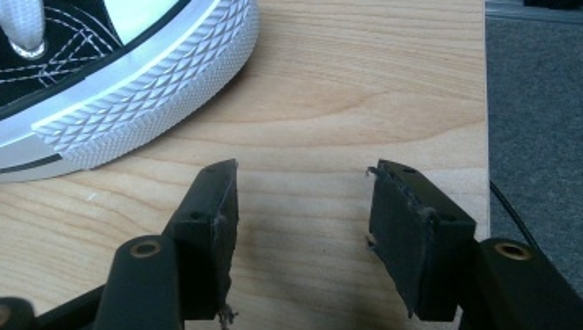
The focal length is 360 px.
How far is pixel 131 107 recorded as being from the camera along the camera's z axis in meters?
0.112

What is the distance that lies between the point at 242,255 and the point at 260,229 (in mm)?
10

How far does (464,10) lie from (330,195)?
4.41 inches

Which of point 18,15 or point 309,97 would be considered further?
point 309,97

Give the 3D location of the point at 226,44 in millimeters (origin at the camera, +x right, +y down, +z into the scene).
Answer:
(-22, -41, 121)

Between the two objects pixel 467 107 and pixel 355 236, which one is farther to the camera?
pixel 467 107

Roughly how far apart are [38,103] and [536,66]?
3.780 feet

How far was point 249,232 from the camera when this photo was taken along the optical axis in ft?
0.373

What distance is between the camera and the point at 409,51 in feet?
0.504

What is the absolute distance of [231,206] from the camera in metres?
0.086

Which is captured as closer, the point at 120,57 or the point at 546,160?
the point at 120,57

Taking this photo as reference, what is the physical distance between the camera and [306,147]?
0.427 feet

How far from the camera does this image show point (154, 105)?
0.115 metres

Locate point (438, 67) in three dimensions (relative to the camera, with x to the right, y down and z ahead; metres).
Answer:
(0.059, -0.039, 0.147)

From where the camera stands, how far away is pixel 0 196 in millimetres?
126

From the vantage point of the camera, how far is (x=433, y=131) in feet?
0.429

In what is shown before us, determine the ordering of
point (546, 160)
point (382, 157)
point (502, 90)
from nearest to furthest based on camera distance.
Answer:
point (382, 157)
point (546, 160)
point (502, 90)

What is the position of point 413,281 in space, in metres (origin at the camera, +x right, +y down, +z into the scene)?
(0.025, 0.024, 0.073)

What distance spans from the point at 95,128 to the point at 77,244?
0.130 feet

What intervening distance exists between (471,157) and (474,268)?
6.7 cm

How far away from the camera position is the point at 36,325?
53 mm

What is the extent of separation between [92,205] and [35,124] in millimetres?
33

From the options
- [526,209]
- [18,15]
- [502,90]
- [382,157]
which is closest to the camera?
[18,15]
